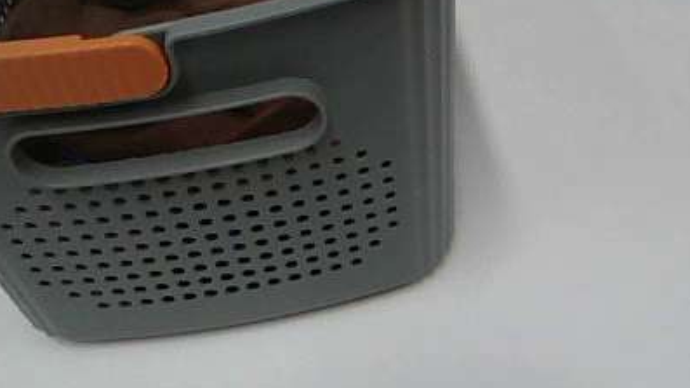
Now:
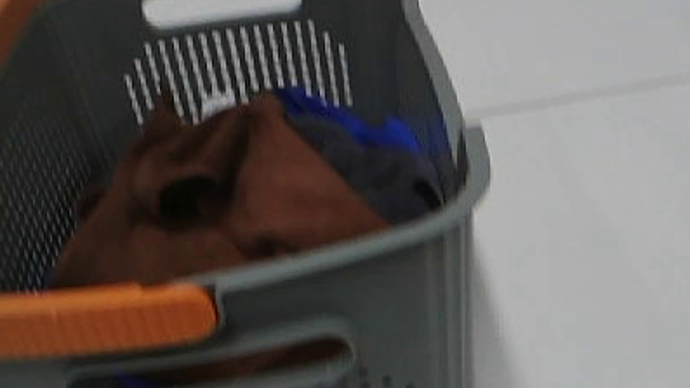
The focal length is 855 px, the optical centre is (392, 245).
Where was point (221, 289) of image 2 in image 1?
[172, 37]
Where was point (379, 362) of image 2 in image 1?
[351, 133]
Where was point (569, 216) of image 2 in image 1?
[559, 12]
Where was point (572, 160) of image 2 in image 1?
out of view
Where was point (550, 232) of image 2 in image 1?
[538, 29]
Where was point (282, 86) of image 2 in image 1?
out of view
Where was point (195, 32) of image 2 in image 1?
out of view
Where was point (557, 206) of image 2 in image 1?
[547, 2]
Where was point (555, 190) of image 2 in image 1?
out of view
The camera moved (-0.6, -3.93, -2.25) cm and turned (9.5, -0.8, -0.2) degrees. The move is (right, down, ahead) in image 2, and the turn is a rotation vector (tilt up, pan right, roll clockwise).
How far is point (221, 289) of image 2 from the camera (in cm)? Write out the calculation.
Same point in image 1: (172, 37)
Lens distortion: small
With the camera's turn undone = (172, 37) rotated by (-9.5, 0.8, 0.2) degrees = (191, 182)
Disparity in y = 182 - 289 = -107 px
Pixels from centre = 182 - 245 = -63 px
Depth = (focal length * move down - pixels from centre * move ahead) / disparity = (855 * (-3.93) - (-63) * (-2.25)) / (-107) = (-3360.15 - 141.75) / (-107) = -3501.9 / (-107) = 32.7 cm
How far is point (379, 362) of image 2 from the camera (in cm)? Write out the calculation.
Same point in image 1: (351, 133)
Lens distortion: small
With the camera's turn undone = (351, 133) rotated by (-9.5, 0.8, 0.2) degrees = (363, 275)
Disparity in y = 275 - 362 = -87 px
Pixels from centre = 275 - 245 = 30 px
Depth = (focal length * move down - pixels from centre * move ahead) / disparity = (855 * (-3.93) - 30 * (-2.25)) / (-87) = (-3360.15 - (-67.5)) / (-87) = -3292.65 / (-87) = 37.8 cm
